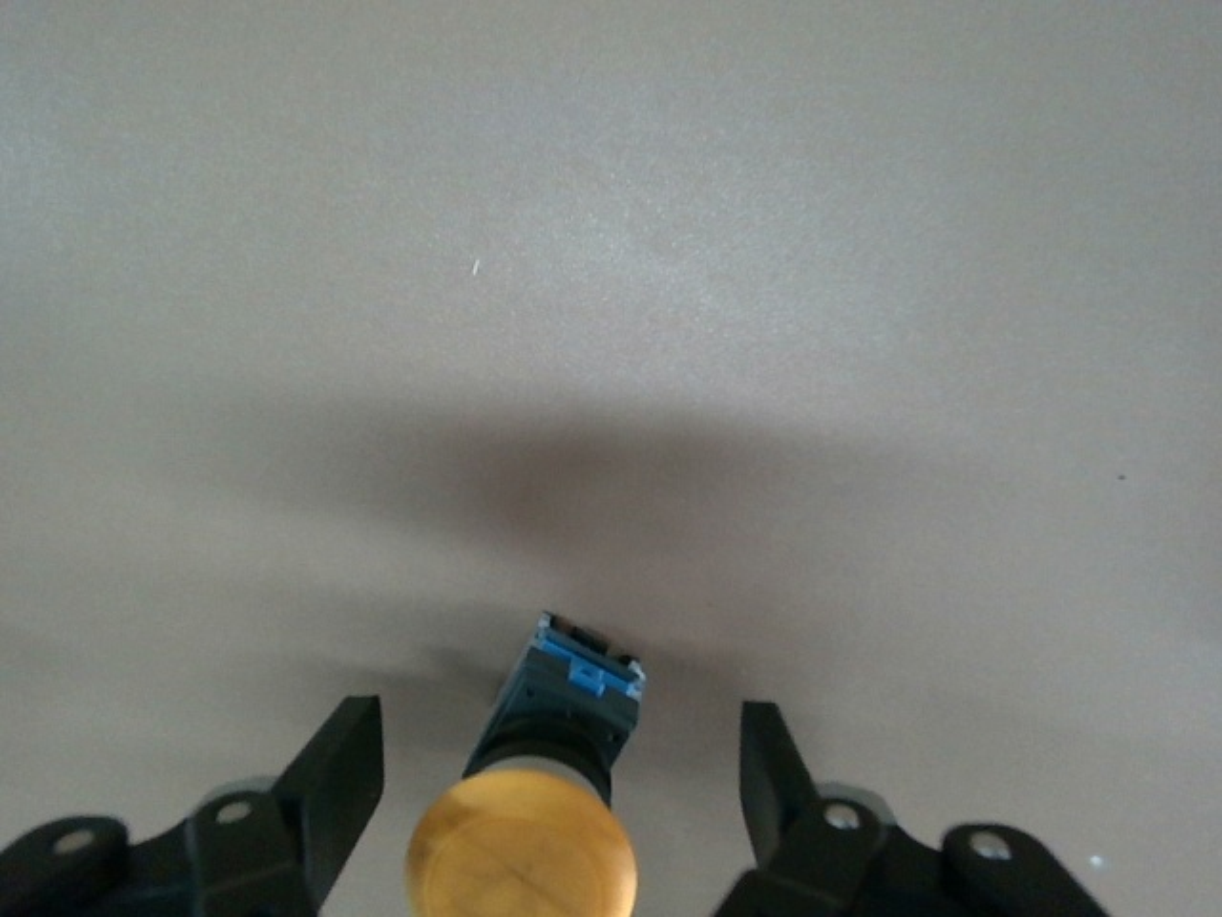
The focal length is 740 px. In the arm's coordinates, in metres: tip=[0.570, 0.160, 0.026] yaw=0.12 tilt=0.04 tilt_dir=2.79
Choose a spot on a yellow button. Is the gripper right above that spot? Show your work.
Yellow button: pixel (526, 841)
Spot straight below the gripper: (567, 730)
Gap right in the picture ≈ -0.002 m
Gap up in the picture ≈ 0.006 m (as if seen from straight overhead; perspective puts the point's pixel below the landing spot)
Picture right, in the arm's axes = (cos(yaw), sin(yaw)) = (cos(0.12), sin(0.12)) = (0.993, 0.120)
Picture up, in the arm's axes = (-sin(yaw), cos(yaw)) = (-0.120, 0.993)
Move = gap right * picture right + gap up * picture up = -0.002 * (0.993, 0.120) + 0.006 * (-0.120, 0.993) = (-0.003, 0.006) m
Goal = tip + move = (0.570, 0.160) + (-0.003, 0.006) = (0.567, 0.166) m
Length of the move = sqrt((-0.003)^2 + 0.006^2) = 0.007 m
Lined up (within 0.02 m)? 0.007 < 0.02, so yes
